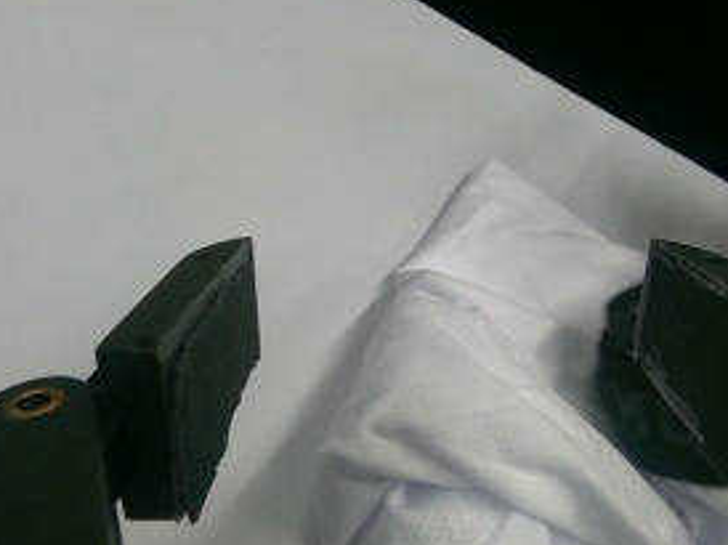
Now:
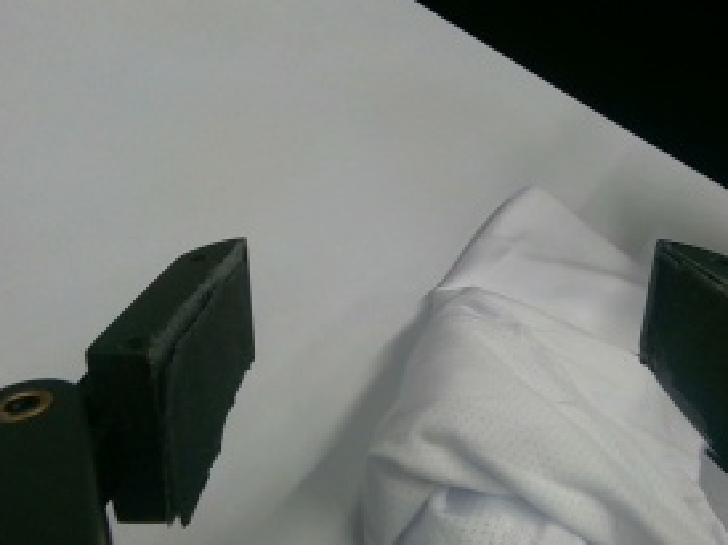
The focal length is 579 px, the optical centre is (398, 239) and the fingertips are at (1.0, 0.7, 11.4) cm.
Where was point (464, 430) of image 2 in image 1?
[418, 421]
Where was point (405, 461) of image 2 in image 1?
[355, 457]
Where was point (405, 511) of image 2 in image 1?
[359, 509]
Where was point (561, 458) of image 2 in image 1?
[522, 442]
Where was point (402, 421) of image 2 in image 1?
[353, 415]
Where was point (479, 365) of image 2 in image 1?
[435, 351]
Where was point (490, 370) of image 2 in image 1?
[447, 356]
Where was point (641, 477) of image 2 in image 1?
[604, 456]
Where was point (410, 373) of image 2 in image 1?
[367, 361]
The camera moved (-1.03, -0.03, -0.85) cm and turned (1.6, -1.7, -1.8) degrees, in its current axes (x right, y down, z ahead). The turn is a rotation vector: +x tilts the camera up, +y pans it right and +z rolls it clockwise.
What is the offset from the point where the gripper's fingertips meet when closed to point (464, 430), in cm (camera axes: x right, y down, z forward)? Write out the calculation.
In image 1: (418, 421)
Lens distortion: small
Corrected for the turn = (418, 421) rotated by (-1.6, 1.7, 1.8) degrees = (429, 440)
Parallax in x = 429 - 464 = -35 px
Pixels from centre = 429 - 398 = 31 px
Depth = (focal length * move right - pixels from centre * move ahead) / parallax = (579 * (-1.03) - 31 * (-0.85)) / (-35) = (-596.37 - (-26.35)) / (-35) = -570.02 / (-35) = 16.3 cm
Right of the camera = (x - centre x) * depth / focal length = (464 - 398) * 16.3 / 579 = 1.9 cm
Down from the camera = (y - centre y) * depth / focal length = (430 - 239) * 16.3 / 579 = 5.4 cm
From the fingertips = (right, down, depth) - fingertips = (1.9, 5.4, 16.3) - (1.0, 0.7, 11.4) = (0.9, 4.7, 4.9) cm
Between the fingers? no
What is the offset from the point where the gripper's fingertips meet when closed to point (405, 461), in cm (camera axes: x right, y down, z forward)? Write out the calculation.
In image 1: (355, 457)
Lens distortion: small
Corrected for the turn = (355, 457) rotated by (-1.6, 1.7, 1.8) degrees = (365, 474)
Parallax in x = 365 - 405 = -40 px
Pixels from centre = 365 - 398 = -33 px
Depth = (focal length * move right - pixels from centre * move ahead) / parallax = (579 * (-1.03) - (-33) * (-0.85)) / (-40) = (-596.37 - 28.05) / (-40) = -624.42 / (-40) = 15.6 cm
Right of the camera = (x - centre x) * depth / focal length = (405 - 398) * 15.6 / 579 = 0.2 cm
Down from the camera = (y - centre y) * depth / focal length = (461 - 239) * 15.6 / 579 = 6.0 cm
From the fingertips = (right, down, depth) - fingertips = (0.2, 6.0, 15.6) - (1.0, 0.7, 11.4) = (-0.8, 5.3, 4.2) cm
Between the fingers? no
